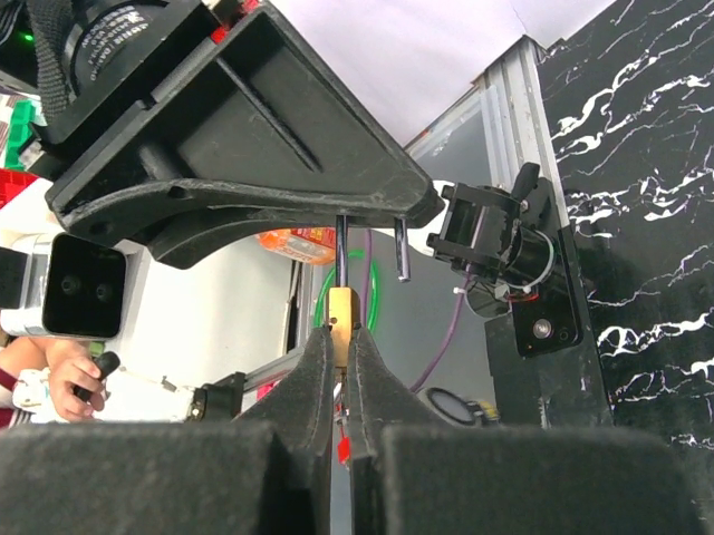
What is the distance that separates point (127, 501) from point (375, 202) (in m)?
0.12

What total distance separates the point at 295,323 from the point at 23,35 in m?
2.41

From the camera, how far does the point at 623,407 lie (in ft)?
1.34

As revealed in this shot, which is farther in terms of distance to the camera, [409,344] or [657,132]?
[409,344]

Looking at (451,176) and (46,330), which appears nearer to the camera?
(46,330)

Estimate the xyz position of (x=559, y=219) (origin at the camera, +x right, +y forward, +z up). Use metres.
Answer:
(0.218, 0.523, 0.052)

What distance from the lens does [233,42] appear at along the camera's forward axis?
152 mm

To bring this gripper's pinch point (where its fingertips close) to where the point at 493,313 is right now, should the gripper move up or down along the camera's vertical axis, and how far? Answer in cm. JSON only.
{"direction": "down", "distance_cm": 3.3}

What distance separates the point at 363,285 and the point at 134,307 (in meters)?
1.66

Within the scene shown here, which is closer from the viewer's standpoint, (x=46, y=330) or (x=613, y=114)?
(x=46, y=330)

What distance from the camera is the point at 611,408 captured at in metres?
0.42

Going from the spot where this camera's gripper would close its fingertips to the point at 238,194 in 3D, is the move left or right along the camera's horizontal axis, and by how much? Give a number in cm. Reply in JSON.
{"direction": "left", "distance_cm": 3.4}

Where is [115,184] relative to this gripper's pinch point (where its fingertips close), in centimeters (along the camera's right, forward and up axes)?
(-7.7, 1.1, 4.8)

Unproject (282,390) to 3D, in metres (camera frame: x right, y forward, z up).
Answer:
(-0.014, 0.092, -0.024)

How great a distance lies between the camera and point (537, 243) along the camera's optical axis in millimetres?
472

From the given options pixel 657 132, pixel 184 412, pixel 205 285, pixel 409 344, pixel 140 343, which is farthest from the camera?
pixel 205 285

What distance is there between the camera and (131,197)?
0.15 metres

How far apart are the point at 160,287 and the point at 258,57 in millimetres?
2248

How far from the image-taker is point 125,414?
1004 millimetres

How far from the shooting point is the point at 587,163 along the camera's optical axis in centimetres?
51.3

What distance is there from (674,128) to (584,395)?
10.17 inches

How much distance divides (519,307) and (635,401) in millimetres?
151

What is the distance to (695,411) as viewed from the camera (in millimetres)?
366

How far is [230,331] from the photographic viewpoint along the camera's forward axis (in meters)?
2.34

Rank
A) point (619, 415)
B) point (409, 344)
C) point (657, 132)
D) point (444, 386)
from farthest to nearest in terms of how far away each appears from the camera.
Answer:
1. point (409, 344)
2. point (444, 386)
3. point (657, 132)
4. point (619, 415)

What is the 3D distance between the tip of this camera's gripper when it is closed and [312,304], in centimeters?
79.1

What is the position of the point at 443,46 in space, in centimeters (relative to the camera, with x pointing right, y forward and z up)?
(11.7, 66.0, 30.1)
